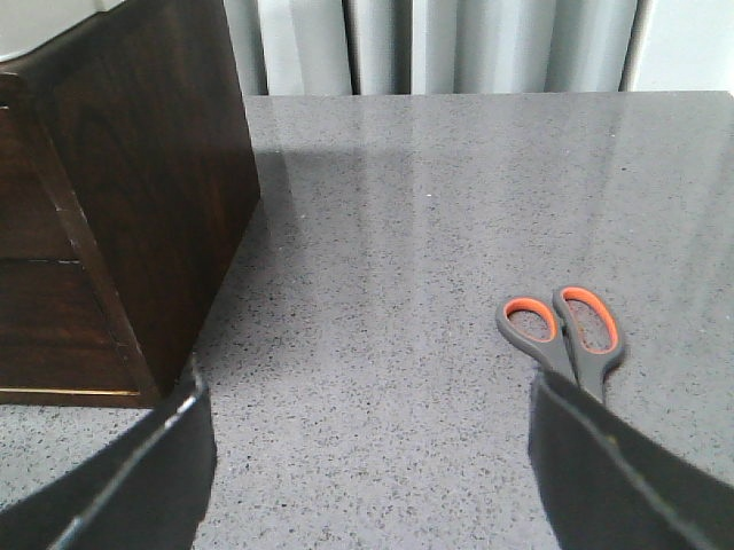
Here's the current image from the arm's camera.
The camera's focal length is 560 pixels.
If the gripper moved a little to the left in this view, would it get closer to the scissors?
no
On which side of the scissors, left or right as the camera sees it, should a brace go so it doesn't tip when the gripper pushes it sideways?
right
